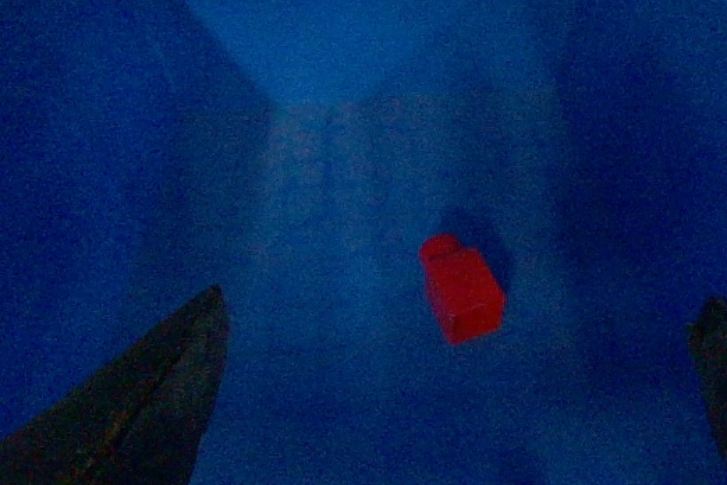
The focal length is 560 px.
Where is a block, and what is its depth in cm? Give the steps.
Pixel: (461, 290)
Edge pixels: (438, 235), (483, 335)
Span in pixels = √((483 - 438)² + (335 - 235)²) = 110 px
Actual span ≈ 6.3 cm
Distance = focal length · actual span / span in pixels = 560 · 6.3 / 110 = 32.1 cm
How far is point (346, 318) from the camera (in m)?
0.328
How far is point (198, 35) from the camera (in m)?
0.413
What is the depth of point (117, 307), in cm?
32.9
